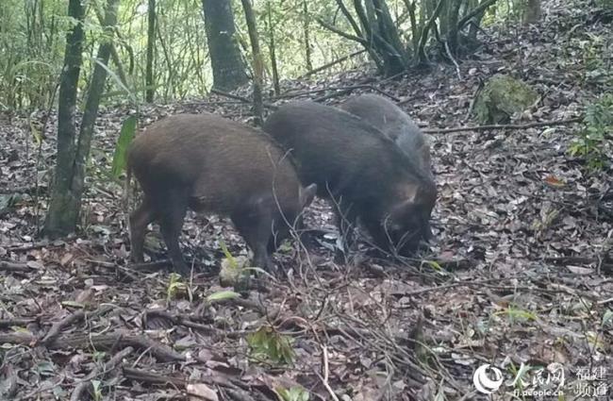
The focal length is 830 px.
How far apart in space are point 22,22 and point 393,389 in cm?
821

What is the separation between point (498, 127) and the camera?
8.10m

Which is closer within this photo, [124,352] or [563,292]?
[124,352]

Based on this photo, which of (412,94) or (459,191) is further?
(412,94)

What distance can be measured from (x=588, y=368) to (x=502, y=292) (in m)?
1.14

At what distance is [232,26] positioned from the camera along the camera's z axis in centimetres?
1279

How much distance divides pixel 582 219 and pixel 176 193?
3.26 metres

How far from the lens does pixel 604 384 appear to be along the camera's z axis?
404cm

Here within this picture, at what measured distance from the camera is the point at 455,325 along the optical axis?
484cm

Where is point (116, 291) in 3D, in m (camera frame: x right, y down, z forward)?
(-1.16, 0.55, 5.10)

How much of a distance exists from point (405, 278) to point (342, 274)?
677mm

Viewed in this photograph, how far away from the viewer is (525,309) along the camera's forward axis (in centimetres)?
491

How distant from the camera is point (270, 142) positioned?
633cm

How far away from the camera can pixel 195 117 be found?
6.10 metres

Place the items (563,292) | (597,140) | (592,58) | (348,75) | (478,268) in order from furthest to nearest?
(348,75), (592,58), (597,140), (478,268), (563,292)

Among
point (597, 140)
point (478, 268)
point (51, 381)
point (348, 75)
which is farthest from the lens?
point (348, 75)

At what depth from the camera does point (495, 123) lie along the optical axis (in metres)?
9.04

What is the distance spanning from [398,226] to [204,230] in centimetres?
162

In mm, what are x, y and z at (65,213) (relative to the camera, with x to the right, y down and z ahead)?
(-1700, 93, 5883)

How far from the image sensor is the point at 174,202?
5.88 meters

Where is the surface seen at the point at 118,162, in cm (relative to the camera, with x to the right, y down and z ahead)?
(-145, -29, 641)

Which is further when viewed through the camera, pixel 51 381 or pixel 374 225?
pixel 374 225

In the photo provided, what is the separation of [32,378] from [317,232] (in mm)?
3652
